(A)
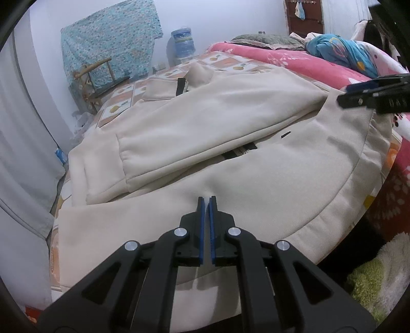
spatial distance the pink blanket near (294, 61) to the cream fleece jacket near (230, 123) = 39 cm.
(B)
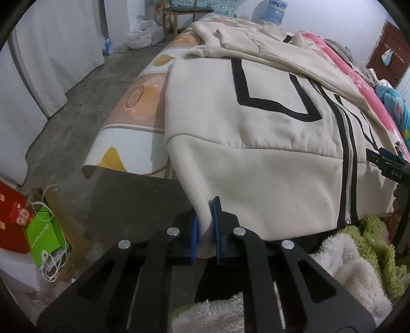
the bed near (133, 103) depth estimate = 16 cm.
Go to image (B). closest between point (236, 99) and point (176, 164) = Point (176, 164).
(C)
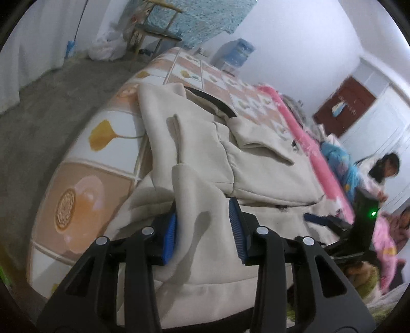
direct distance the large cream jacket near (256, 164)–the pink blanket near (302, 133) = 52 cm.
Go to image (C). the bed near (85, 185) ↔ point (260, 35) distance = 231 cm.
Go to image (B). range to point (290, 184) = 13 cm.
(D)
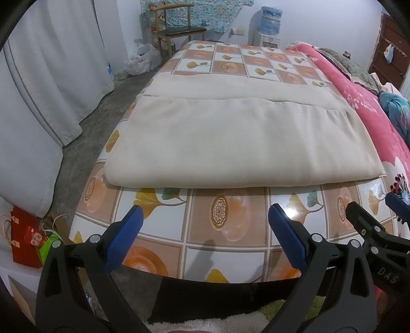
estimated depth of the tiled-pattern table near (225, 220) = 18 cm.
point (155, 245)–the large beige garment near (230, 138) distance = 16 cm.
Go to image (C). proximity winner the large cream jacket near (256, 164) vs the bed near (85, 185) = The bed.
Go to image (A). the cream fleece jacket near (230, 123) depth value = 19 cm.
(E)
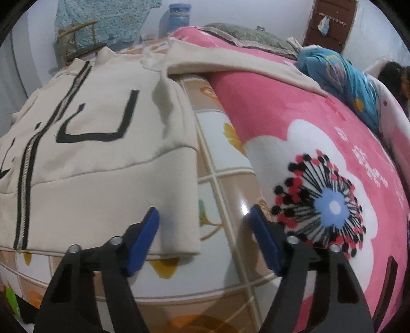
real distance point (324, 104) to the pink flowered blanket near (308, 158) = 23 cm.
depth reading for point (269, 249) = 8 cm.
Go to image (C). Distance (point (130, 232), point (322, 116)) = 353 cm.
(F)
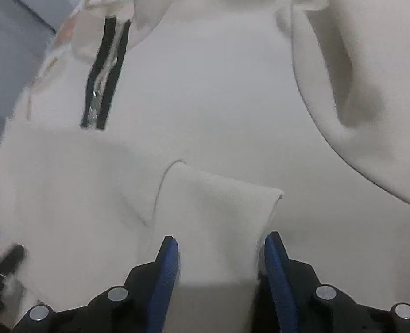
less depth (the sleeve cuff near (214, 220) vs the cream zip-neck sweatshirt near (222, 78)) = The sleeve cuff.
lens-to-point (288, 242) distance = 12 cm.
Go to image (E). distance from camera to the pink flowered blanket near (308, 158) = 15 cm.
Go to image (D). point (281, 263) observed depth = 15 cm.
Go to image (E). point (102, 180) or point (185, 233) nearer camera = Point (185, 233).
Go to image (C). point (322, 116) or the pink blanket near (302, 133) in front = The pink blanket near (302, 133).
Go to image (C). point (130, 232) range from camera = 11 cm.
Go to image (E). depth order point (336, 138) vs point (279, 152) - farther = Point (336, 138).
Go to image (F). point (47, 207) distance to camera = 22 cm.
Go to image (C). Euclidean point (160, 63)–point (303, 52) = 248 cm.
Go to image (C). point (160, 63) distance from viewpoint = 33 cm.
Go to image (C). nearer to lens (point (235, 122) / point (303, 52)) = Point (235, 122).
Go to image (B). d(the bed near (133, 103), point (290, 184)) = 19 cm.
